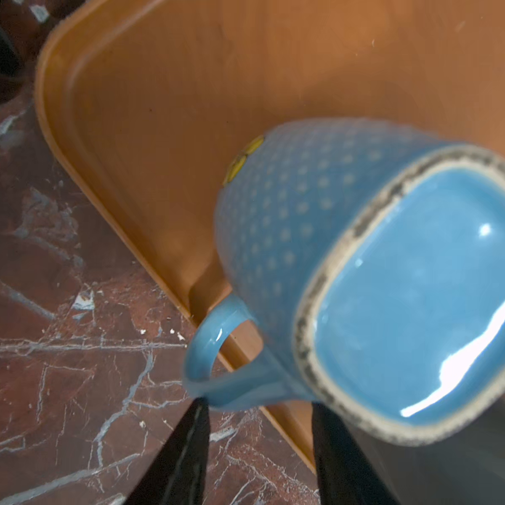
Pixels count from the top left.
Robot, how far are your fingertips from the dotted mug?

~0.073 m.

